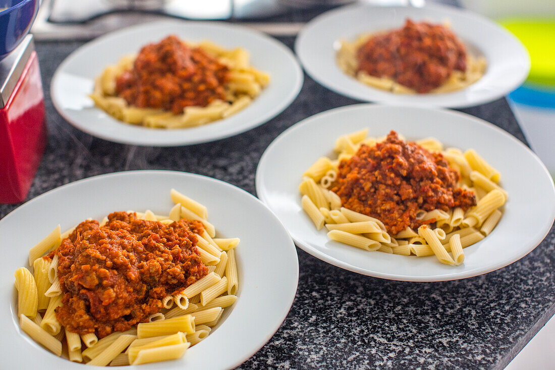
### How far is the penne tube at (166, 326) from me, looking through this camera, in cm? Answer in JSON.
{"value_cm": 60.3}

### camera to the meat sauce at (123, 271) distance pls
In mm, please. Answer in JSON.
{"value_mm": 619}

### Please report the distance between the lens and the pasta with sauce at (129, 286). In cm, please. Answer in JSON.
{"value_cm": 61.5}

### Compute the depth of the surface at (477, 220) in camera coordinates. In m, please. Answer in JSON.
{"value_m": 0.726}

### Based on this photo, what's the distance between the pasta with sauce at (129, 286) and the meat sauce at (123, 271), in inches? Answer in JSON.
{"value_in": 0.5}

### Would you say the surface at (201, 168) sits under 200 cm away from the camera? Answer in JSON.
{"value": true}

